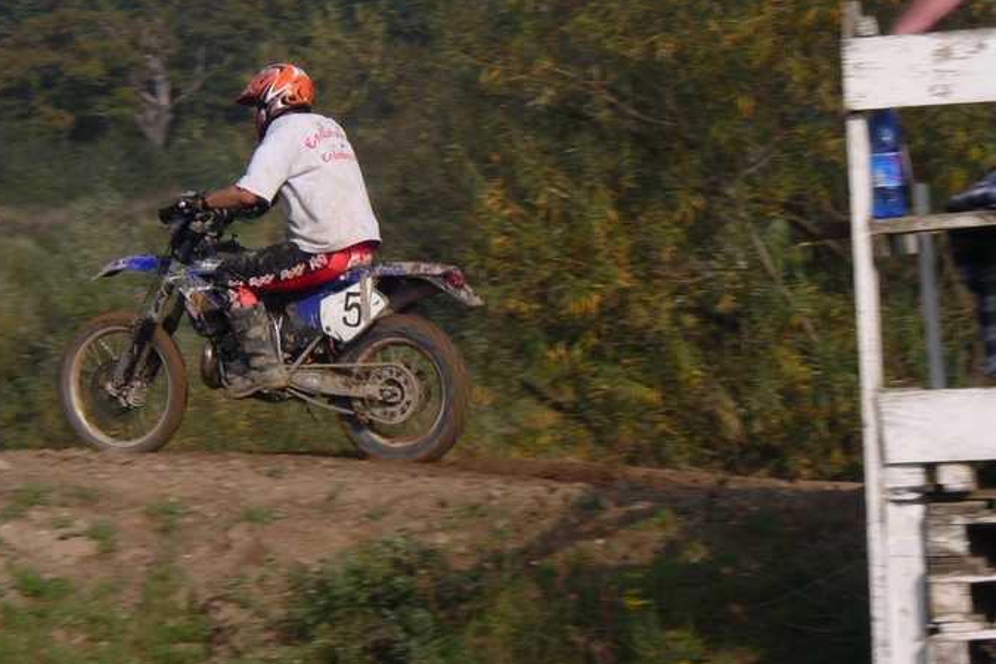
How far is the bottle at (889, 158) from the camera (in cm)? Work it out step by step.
Edge pixels: (887, 110), (891, 218)
Actual size ~ 26.2 cm
Size in the image = sqrt((891 - 887)**2 + (218 - 110)**2) = 108 px
Focal length ~ 3550 px
Distance from the camera = focal length * actual size / size in the image = 3550 * 26.2 / 108 = 861.2 cm
